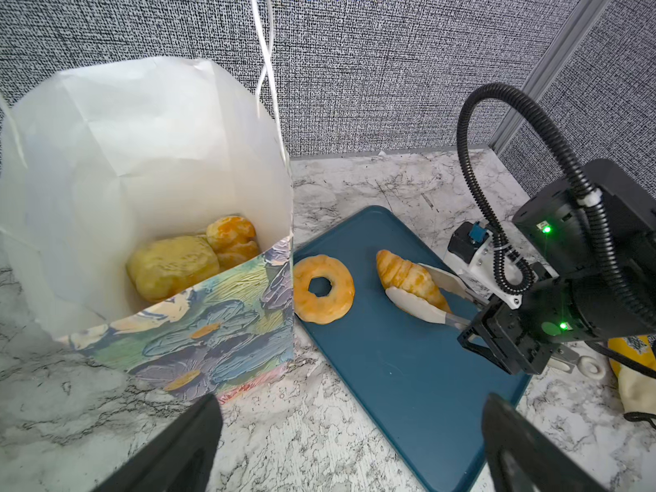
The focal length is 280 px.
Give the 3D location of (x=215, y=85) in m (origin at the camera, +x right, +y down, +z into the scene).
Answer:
(-0.106, -0.143, 0.275)

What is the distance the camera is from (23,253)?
152 mm

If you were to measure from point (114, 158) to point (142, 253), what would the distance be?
89mm

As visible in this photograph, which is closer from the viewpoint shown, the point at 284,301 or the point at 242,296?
the point at 242,296

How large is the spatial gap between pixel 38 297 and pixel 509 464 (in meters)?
0.201

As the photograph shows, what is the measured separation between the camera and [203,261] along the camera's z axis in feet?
0.969

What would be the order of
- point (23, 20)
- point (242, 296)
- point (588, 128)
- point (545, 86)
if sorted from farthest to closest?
point (545, 86)
point (588, 128)
point (23, 20)
point (242, 296)

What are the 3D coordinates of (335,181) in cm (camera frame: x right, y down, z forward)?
(2.1, -12.6, 58.5)

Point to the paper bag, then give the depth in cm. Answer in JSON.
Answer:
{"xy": [199, 331], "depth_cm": 18.1}

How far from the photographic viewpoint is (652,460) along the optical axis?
359 millimetres

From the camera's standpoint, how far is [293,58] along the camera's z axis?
1.641 feet

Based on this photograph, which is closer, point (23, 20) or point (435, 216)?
point (23, 20)

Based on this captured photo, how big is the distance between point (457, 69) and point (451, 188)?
0.242 meters

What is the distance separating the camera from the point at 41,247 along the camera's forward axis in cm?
16.9

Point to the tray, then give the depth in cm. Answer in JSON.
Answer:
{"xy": [411, 383], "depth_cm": 37.7}

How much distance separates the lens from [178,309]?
0.149m

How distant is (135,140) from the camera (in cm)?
27.8

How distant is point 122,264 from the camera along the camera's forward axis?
0.931 feet

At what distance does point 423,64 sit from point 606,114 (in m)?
0.393
